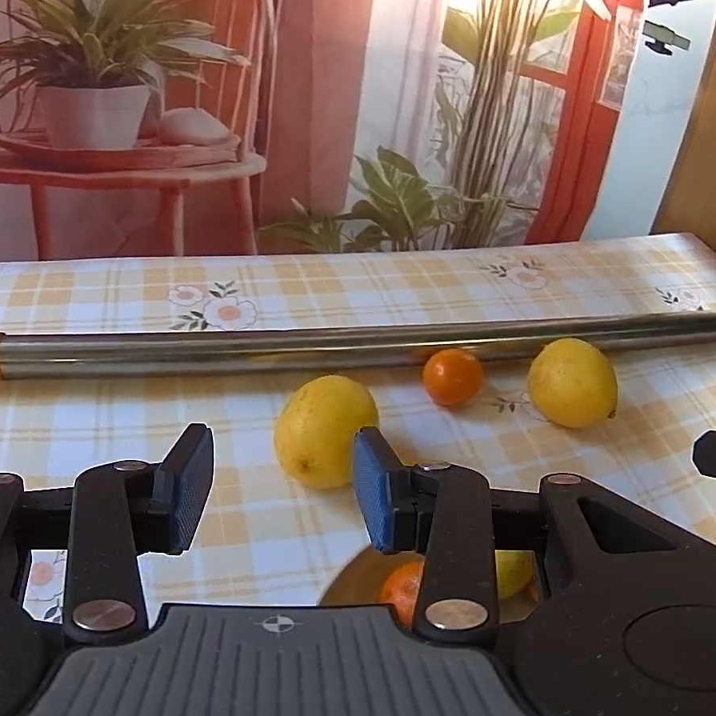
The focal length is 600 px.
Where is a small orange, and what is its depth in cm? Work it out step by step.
Pixel: (452, 375)
Endpoints: (430, 398), (473, 355)
Size in pixels = √((473 − 430)² + (398 − 355)²) = 61 px
Actual size ≈ 3.8 cm
Distance = focal length × actual size ÷ size in pixels = 600 × 3.8 ÷ 61 = 37.4 cm
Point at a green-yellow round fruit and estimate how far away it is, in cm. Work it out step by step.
Pixel: (319, 422)
Endpoints: (299, 481), (347, 377)
Size in pixels = √((347 − 299)² + (481 − 377)²) = 115 px
Actual size ≈ 5.9 cm
Distance = focal length × actual size ÷ size in pixels = 600 × 5.9 ÷ 115 = 30.8 cm
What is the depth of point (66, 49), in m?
0.630
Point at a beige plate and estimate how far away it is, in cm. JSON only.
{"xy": [359, 581], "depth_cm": 24.3}
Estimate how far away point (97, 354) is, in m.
0.353
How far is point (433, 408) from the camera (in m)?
0.368
